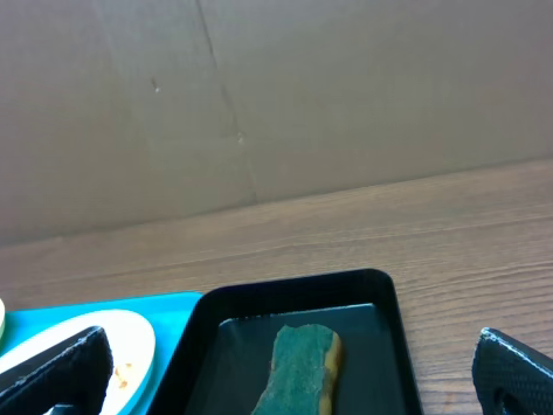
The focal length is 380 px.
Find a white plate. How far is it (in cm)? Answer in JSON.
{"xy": [128, 329], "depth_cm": 38.4}
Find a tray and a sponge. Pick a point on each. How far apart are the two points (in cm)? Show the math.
Tray: pixel (214, 381), depth ≈ 32.3 cm
Sponge: pixel (308, 346), depth ≈ 29.9 cm
Offset across the image ≈ 8.8 cm
Depth offset = 32.3 − 29.9 = 2.4 cm
Distance = √(offset across the image² + depth offset²) = √(8.8² + 2.4²) = 9.1 cm
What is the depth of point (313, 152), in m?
0.61
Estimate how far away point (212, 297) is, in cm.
37.1
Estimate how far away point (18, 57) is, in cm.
58.0
